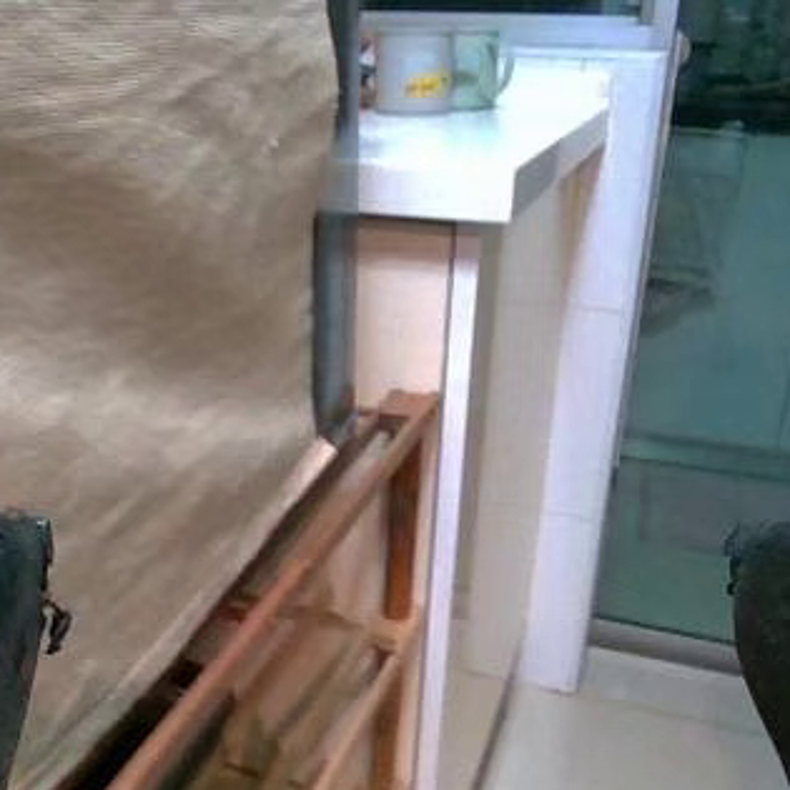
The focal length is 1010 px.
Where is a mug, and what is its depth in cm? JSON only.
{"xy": [410, 58], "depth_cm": 91.2}
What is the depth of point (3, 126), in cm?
25.8
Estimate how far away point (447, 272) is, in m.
0.683
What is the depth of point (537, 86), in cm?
100.2
